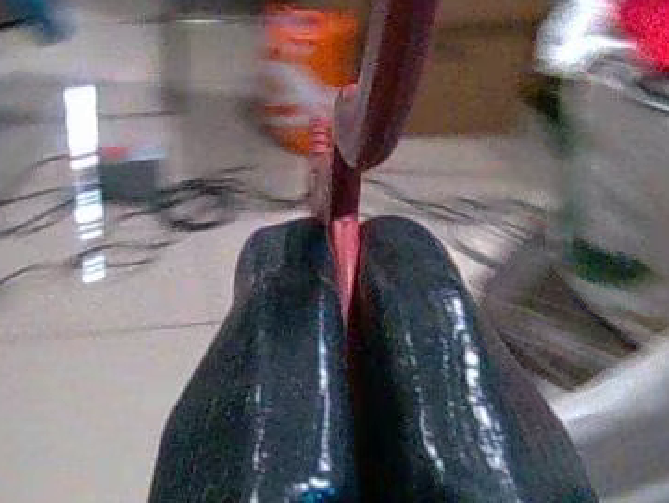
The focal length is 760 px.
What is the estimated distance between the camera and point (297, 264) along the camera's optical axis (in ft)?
0.255

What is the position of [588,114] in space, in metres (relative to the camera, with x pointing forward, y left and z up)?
(0.742, -0.245, 0.134)

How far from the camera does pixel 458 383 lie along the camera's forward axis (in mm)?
65

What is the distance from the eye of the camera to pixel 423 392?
65 millimetres

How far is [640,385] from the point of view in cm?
46.7

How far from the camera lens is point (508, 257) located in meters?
0.950

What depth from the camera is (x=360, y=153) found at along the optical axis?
8.4cm

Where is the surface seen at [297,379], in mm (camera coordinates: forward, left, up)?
(64, 3, -11)

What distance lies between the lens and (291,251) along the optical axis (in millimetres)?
80

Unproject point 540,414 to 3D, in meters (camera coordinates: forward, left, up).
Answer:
(0.066, -0.017, -0.014)

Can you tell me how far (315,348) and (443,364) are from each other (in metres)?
0.011

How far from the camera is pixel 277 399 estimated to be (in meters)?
0.062

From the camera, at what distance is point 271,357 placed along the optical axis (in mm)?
66

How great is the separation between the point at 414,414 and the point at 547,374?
31.20 inches
